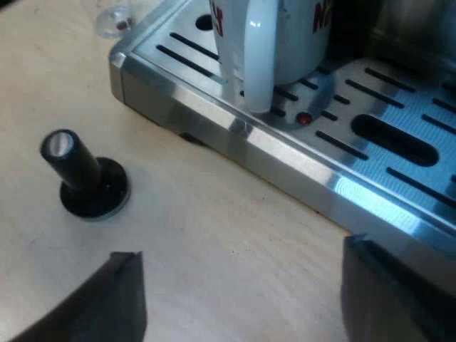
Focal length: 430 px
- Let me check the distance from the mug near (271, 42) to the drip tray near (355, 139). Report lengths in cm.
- 9.0 cm.
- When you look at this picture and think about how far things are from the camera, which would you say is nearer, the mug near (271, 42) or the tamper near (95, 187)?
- The mug.
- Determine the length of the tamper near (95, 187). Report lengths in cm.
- 7.2 cm.
